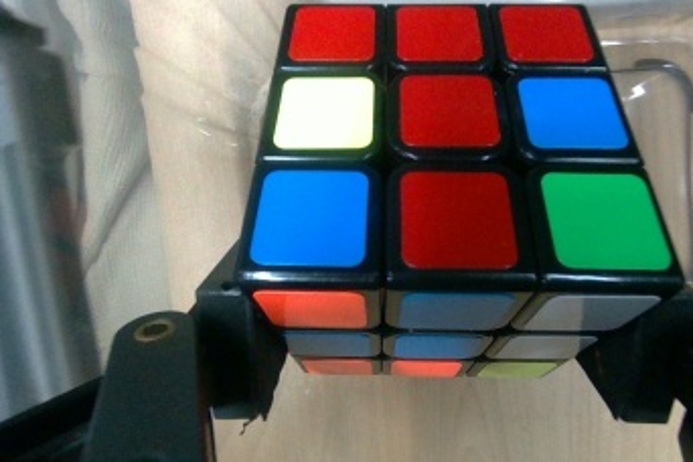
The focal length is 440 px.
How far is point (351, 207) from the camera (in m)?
0.067
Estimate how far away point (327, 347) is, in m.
0.086
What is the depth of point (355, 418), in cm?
19.8
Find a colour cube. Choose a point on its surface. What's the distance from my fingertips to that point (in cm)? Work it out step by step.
Where the fingertips would meet: pixel (415, 250), depth ≈ 11.2 cm
Colour cube: pixel (456, 246), depth ≈ 6.4 cm
Ahead = object depth - fingertip depth = 6.4 - 11.2 = -4.8 cm
Right of the fingertips ≈ 0.2 cm
Down from the fingertips ≈ -0.3 cm
Total distance = √(ahead² + right² + down²) = √((-4.8)² + 0.2² + (-0.3)²) = 4.8 cm
